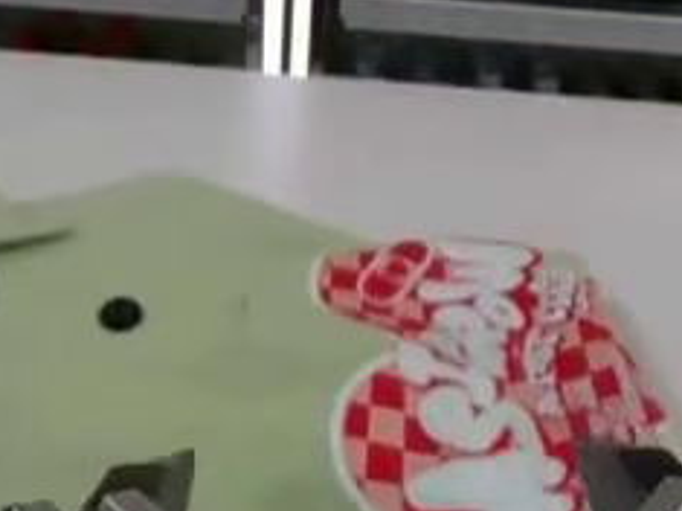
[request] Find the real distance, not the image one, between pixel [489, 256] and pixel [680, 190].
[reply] 0.186 m.
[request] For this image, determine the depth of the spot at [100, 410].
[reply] 0.267 m.
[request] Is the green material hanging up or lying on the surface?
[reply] It is lying spread out on the white surface.
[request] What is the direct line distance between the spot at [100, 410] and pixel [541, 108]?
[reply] 0.384 m.
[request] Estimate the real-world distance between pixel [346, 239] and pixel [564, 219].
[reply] 0.137 m.
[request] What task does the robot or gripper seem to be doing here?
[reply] It seems to be handling a piece of green material on a white table.
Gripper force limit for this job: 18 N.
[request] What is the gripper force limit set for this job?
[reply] 18 N
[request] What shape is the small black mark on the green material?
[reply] Round, like a dot
